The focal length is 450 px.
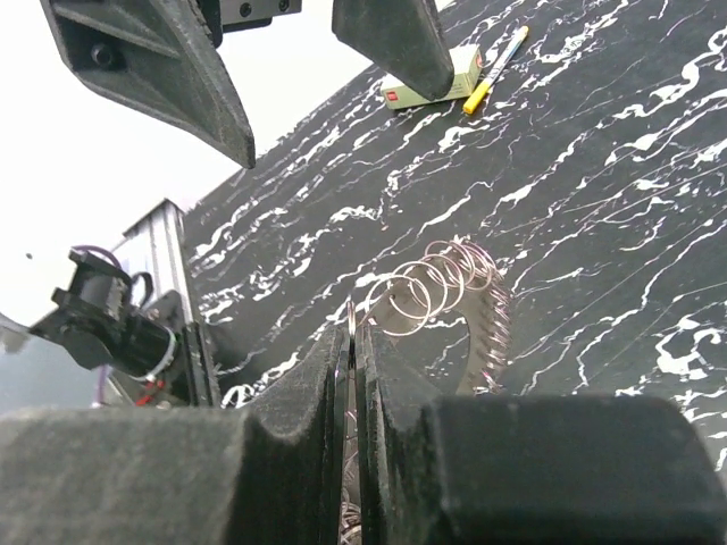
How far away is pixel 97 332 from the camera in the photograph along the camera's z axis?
1.352 ft

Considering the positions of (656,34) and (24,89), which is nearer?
(656,34)

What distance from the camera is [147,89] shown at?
15.1cm

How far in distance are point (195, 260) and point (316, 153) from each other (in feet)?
0.71

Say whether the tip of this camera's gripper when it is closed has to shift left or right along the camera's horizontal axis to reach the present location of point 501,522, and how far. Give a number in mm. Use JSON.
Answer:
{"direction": "right", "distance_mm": 18}

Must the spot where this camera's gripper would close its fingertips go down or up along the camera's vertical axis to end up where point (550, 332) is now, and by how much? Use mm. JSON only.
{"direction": "down", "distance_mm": 23}

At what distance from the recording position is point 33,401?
0.60 m

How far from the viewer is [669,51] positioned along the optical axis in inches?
16.39

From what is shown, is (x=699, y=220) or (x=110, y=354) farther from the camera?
(x=110, y=354)

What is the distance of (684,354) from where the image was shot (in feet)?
0.90

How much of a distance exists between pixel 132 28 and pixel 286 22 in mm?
558

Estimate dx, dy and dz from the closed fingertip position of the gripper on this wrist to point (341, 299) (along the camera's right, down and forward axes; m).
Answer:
(-0.014, 0.005, 0.287)

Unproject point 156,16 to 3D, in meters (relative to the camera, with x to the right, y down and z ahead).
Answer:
(-0.060, -0.075, 0.126)

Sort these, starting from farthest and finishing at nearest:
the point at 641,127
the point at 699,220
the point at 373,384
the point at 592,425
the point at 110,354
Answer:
the point at 110,354 > the point at 641,127 > the point at 699,220 > the point at 373,384 > the point at 592,425

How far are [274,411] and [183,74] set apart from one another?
0.346ft

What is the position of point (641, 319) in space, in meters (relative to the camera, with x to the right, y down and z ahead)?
(0.187, 0.029, 0.299)

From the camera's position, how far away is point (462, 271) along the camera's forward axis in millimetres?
384

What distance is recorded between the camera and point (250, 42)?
61.5 cm

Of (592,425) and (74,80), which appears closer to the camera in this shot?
(592,425)

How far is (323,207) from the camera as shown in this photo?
53.1 cm

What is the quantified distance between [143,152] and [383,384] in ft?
2.29

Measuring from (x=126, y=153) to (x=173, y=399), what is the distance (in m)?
0.40

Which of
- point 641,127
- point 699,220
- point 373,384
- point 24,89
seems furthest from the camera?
point 24,89

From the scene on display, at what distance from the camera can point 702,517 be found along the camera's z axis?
29 mm

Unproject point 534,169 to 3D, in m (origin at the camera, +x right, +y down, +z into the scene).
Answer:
(0.158, -0.099, 0.413)

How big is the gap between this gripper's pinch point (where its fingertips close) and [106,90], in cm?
11.3

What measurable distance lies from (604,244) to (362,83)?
44.6cm
